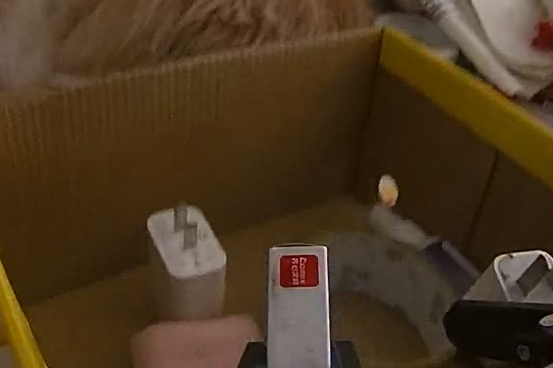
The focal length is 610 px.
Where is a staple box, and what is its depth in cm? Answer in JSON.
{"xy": [299, 340], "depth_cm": 13.2}
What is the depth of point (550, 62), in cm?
53.8
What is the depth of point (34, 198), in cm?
25.5
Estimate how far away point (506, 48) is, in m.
0.54
